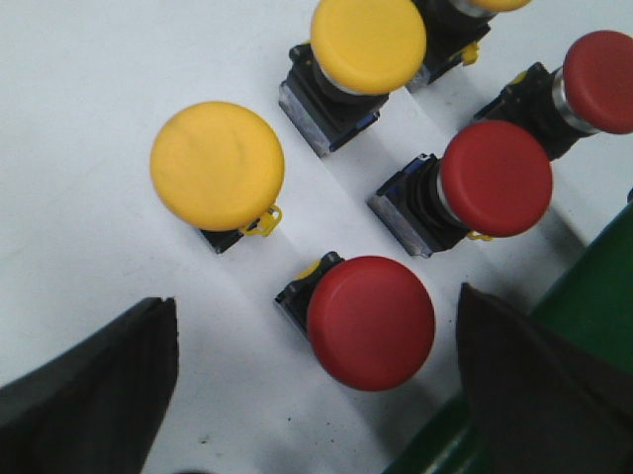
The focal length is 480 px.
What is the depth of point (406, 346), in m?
0.140
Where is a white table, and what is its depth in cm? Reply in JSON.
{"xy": [78, 89], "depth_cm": 20.6}
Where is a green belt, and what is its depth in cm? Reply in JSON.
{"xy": [584, 296], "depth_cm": 16.4}
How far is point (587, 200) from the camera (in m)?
0.248
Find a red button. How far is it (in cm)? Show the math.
Position in the image: (371, 321)
Edge pixels: (370, 256), (370, 391)
Span in pixels = 391 − 256 = 135 px
Physical span ≈ 3.8 cm
Distance = focal length × physical span / span in pixels = 480 × 3.8 / 135 = 13.5 cm
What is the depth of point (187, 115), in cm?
14.0
